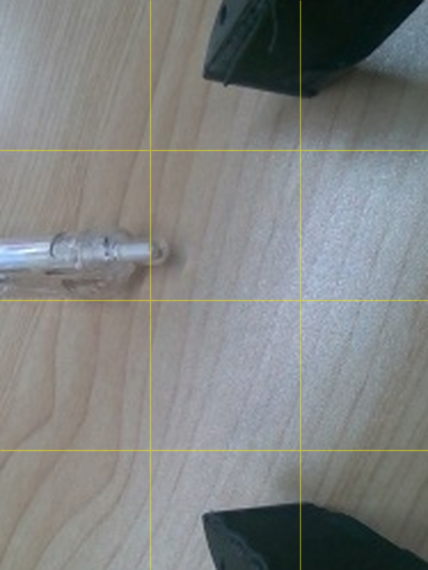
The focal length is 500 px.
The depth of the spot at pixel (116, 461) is 119 millimeters.
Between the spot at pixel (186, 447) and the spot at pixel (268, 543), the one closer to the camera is the spot at pixel (268, 543).
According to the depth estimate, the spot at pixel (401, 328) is 94 millimeters from the camera.
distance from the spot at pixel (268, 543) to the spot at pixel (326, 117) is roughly 81 millimeters
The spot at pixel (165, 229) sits 119 millimeters from the camera.
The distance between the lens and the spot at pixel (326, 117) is 106 millimeters.
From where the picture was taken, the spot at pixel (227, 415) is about 108 millimeters away.
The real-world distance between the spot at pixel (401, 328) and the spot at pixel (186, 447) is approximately 54 millimeters.
